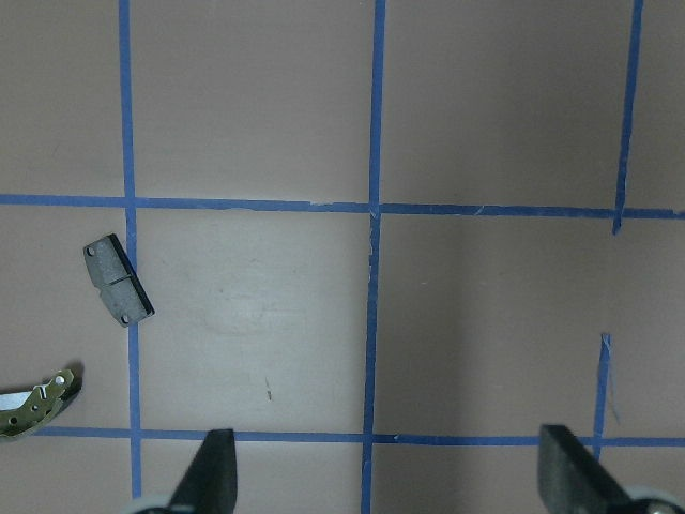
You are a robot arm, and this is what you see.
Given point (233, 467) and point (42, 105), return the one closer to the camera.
point (233, 467)
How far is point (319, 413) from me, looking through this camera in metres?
roughly 0.513 m
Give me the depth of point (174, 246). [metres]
roughly 0.491 m
